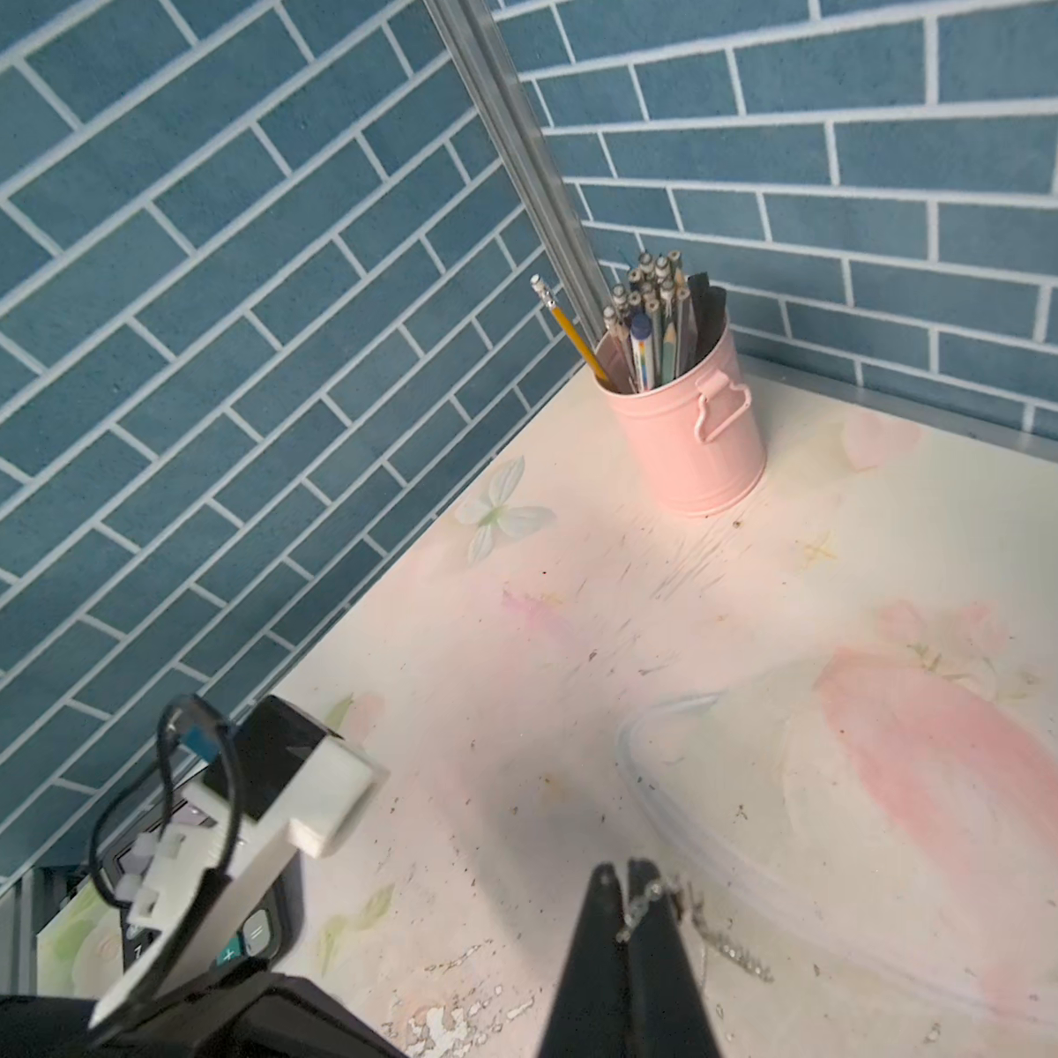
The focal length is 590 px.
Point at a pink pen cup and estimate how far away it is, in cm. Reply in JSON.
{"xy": [688, 424], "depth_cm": 37.9}
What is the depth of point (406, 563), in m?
0.559
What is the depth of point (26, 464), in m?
0.420
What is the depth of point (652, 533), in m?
0.461
